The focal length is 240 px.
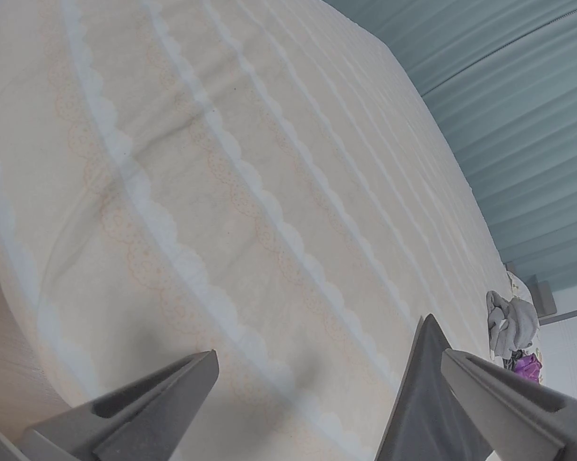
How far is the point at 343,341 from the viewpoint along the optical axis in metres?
0.18

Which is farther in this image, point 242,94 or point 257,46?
point 257,46

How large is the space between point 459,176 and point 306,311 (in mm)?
1048

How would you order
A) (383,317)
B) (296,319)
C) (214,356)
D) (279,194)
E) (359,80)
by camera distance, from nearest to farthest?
(214,356), (296,319), (279,194), (383,317), (359,80)

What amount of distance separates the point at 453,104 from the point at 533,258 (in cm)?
120.6

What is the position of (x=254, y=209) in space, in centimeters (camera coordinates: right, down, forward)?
(-2.4, -1.5, 17.3)

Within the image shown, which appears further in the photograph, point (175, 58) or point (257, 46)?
point (257, 46)

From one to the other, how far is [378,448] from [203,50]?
38.2cm

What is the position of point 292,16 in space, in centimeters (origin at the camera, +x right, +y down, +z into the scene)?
(-0.7, -39.0, 36.5)

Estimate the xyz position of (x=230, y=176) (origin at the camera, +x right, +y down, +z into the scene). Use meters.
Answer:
(-0.041, -0.037, 0.170)

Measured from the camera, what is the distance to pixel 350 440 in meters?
0.14

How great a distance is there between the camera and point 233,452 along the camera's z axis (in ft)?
0.34

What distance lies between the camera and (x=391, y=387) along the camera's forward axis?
0.617 ft

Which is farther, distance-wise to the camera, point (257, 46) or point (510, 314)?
point (510, 314)

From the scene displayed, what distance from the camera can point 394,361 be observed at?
8.01 inches

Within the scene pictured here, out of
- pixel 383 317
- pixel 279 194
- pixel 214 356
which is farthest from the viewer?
pixel 383 317

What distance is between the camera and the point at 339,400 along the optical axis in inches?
6.01

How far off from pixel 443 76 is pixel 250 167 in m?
1.59

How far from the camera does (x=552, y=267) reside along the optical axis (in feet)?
3.59

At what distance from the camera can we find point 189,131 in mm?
161

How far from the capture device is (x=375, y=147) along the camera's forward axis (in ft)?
1.15

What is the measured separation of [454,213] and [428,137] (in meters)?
0.31

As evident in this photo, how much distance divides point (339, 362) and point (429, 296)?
0.20 meters
